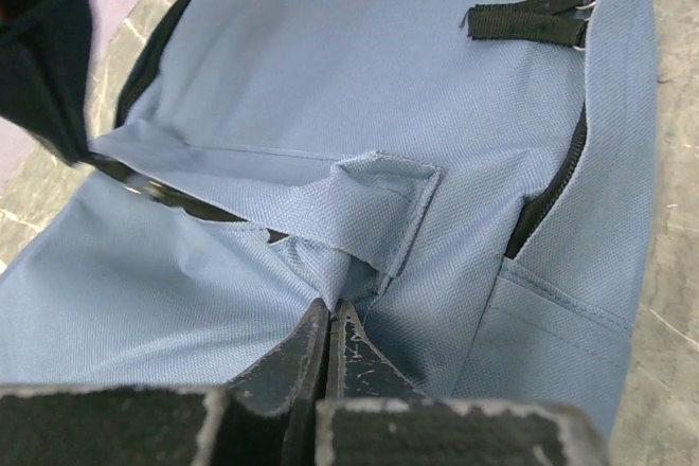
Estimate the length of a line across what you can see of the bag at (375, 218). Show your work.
Actual size ≈ 27.3 cm
Endpoints: (35, 239), (651, 201)
Apparent size = √((651 - 35)² + (239 - 201)²) = 617 px
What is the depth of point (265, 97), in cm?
25.5
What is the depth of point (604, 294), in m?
0.165
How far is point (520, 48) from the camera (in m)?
0.201
